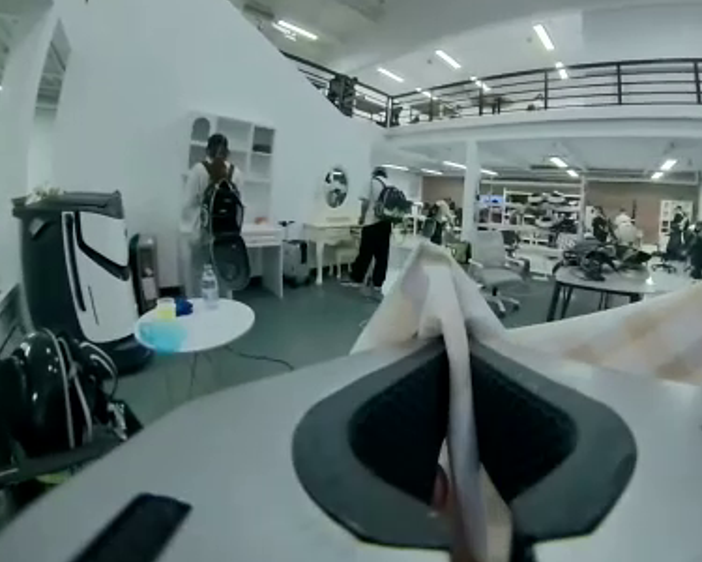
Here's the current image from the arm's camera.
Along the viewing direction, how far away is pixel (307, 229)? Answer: Pixel (307, 229) sits about 3.80 m away.
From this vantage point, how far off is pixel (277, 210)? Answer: Maybe 3.58 m.
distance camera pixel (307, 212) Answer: I'd estimate 3.89 m.
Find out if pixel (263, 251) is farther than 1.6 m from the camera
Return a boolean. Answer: True
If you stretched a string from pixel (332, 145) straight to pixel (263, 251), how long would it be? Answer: roughly 1.73 m
